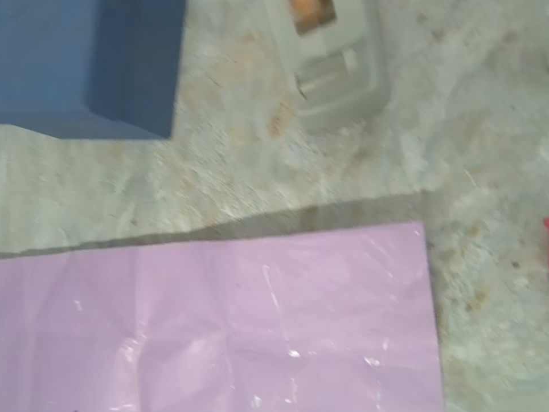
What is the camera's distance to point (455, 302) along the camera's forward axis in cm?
20.1

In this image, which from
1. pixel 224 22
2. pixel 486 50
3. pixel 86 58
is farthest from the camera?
pixel 224 22

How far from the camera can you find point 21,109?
0.834 feet

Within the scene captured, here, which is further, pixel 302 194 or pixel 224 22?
pixel 224 22

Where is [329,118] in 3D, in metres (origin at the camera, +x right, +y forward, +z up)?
(0.032, 0.228, 0.047)

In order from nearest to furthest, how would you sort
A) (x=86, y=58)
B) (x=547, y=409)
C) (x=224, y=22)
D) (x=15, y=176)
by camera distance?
1. (x=547, y=409)
2. (x=86, y=58)
3. (x=224, y=22)
4. (x=15, y=176)

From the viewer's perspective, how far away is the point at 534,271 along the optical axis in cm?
18.7

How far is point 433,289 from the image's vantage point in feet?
0.675

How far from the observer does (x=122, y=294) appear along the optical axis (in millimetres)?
296

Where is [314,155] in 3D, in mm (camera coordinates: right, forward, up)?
(25, 242, 29)

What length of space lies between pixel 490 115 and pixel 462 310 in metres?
0.096

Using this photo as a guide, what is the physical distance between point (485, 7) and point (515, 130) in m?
0.065

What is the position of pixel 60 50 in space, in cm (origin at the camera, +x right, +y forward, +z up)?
(-13.1, 24.0, 8.9)

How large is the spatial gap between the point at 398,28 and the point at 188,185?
0.551 ft

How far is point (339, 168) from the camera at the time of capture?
23.5 cm

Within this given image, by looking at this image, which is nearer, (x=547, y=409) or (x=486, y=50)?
(x=547, y=409)

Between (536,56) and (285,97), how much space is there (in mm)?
138

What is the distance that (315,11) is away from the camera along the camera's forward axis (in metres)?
0.209

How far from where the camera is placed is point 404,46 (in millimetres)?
225

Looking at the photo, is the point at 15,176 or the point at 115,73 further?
the point at 15,176

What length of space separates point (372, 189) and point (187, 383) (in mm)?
176

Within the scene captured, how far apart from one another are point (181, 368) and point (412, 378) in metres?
0.155

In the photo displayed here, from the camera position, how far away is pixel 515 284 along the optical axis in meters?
0.190
